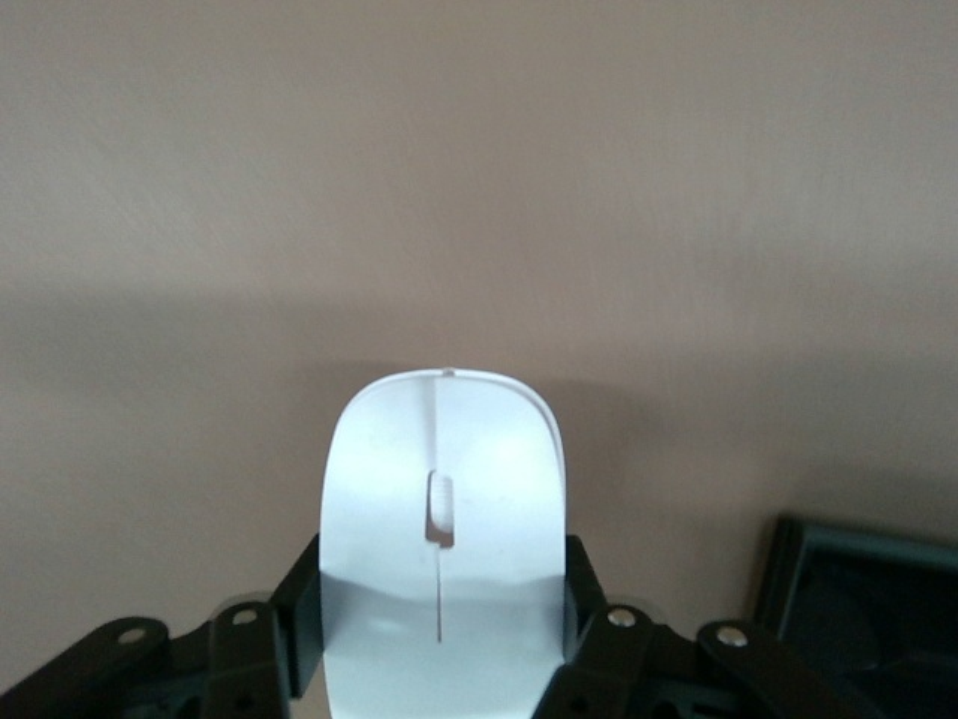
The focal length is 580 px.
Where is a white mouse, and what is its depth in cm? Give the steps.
Location: (443, 516)
Edges: (321, 544), (563, 544)
Size in pixels = 563 - 321 = 242 px
Real size ≈ 5.4 cm
Distance from the camera = focal length * real size / size in pixels = 580 * 5.4 / 242 = 12.9 cm
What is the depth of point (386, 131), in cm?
17.4
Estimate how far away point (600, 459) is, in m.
0.182
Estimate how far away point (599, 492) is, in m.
0.184
